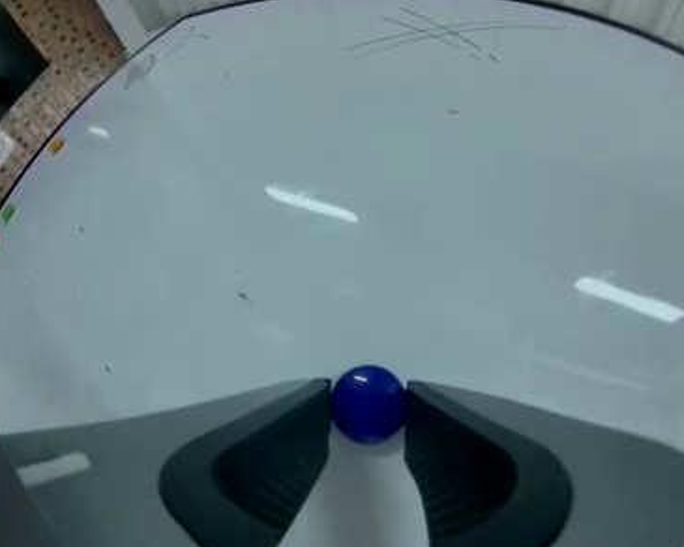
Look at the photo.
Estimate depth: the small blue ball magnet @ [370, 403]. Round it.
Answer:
10 centimetres.
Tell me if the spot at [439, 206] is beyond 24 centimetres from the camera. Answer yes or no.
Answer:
No.
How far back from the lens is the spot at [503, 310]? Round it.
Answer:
11 centimetres.
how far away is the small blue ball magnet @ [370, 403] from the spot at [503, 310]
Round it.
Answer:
7 centimetres.
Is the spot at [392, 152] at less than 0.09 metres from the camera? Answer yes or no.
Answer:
No.
